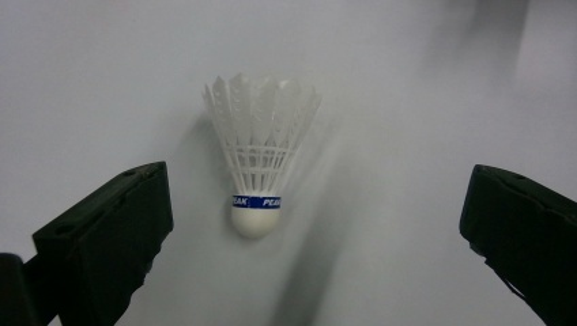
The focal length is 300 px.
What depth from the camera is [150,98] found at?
7.64 inches

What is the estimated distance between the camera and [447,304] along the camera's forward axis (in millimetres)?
163

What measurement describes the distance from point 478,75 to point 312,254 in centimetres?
17.5

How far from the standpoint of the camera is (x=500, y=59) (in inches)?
8.55

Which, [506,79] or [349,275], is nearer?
[349,275]

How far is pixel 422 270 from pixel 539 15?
22.6 cm

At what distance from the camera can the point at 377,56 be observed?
0.214 m

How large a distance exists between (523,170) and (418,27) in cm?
12.6

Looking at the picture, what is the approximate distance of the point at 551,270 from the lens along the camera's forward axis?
0.064m

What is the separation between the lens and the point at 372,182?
0.183 metres

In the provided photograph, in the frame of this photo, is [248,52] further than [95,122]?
Yes

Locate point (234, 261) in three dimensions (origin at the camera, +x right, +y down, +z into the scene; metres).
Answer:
(-0.030, 0.054, 0.164)

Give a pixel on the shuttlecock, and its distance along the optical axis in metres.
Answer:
[259,159], 0.147 metres

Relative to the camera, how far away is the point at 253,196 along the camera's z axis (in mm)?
148

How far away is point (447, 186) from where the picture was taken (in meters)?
0.184

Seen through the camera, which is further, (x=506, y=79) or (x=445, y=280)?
(x=506, y=79)

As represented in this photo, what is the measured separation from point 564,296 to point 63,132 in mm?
238

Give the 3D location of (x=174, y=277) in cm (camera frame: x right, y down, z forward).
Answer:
(-6.2, 6.2, 15.9)
